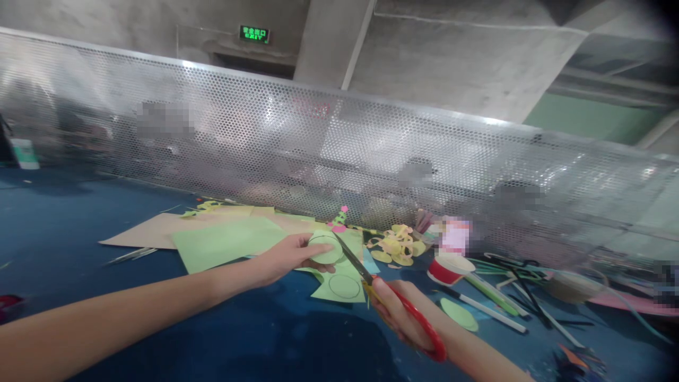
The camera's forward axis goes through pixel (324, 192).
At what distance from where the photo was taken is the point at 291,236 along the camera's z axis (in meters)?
0.265

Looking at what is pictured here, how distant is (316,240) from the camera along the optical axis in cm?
27.0

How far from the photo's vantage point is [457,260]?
367 mm

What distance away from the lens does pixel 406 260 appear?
1.346ft

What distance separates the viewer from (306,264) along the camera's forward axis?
267 millimetres

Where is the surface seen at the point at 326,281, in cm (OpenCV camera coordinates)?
(0.4, 21.4, 30.5)

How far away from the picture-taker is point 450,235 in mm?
486

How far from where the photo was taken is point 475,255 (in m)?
0.509

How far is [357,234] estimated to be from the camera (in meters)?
0.504

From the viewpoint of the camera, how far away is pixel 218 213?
46.7 centimetres

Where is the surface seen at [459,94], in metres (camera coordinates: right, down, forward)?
(1.294, -1.248, 1.602)

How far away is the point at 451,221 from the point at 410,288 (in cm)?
37.1

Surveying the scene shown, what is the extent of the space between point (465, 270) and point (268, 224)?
46.8 centimetres

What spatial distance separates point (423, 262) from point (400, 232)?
16.2 cm

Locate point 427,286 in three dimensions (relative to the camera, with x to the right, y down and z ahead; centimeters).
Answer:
(22.0, 26.2, 35.6)
